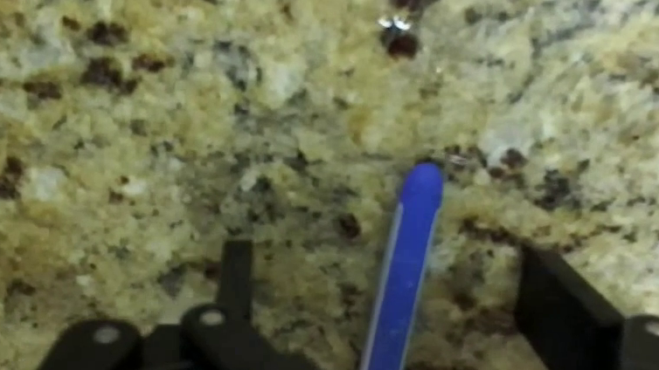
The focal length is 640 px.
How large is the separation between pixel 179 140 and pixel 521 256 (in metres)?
0.09

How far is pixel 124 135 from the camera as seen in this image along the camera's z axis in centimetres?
15.8

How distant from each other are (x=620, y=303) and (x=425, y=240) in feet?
0.18

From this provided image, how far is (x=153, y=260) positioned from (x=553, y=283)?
0.326 feet

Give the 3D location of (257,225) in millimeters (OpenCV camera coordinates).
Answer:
(-19, 11, 164)

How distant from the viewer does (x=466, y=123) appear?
158 millimetres

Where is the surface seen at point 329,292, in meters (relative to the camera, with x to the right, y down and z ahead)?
(0.000, 0.029, 0.169)

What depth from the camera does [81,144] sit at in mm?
158

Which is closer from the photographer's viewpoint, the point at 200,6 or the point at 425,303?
the point at 200,6

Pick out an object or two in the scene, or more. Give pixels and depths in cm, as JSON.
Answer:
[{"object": "blue toothbrush", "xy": [398, 298], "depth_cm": 16.4}]

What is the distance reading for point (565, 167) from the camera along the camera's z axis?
0.16m

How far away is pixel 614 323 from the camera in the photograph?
13.1 centimetres

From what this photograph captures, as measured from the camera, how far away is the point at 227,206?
6.41 inches

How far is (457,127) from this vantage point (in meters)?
0.16

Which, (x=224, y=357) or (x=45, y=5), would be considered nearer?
(x=224, y=357)

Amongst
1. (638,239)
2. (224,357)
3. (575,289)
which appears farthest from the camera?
(638,239)

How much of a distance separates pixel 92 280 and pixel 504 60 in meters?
0.12

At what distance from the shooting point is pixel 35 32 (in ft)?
0.49
